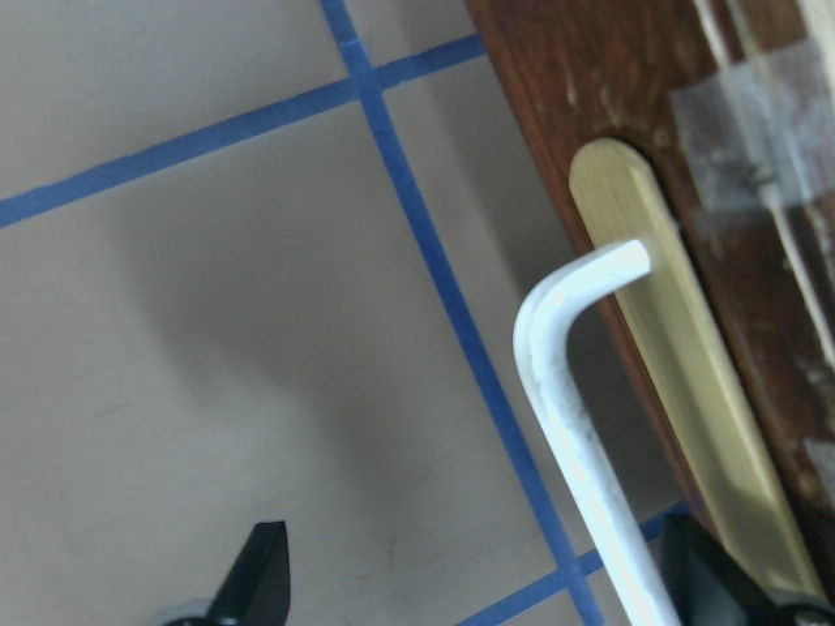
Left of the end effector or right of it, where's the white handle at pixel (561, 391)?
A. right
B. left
A. right
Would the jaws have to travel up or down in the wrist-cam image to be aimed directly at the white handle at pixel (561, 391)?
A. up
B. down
A. up
